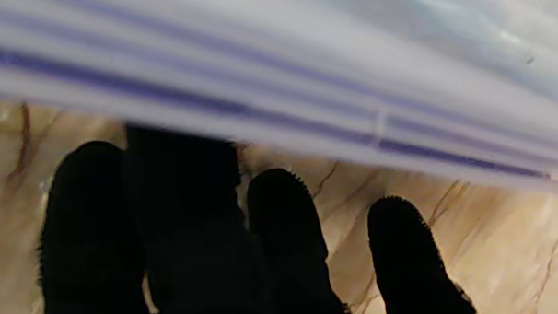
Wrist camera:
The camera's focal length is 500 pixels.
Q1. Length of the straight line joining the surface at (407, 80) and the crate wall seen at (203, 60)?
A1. 6.0 centimeters.

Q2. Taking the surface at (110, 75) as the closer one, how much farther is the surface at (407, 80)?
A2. 3.3 centimeters.

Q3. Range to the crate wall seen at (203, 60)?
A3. 11.6 centimeters.

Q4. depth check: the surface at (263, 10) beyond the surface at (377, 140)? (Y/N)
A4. N.

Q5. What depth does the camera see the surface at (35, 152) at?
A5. 11.8 centimeters.

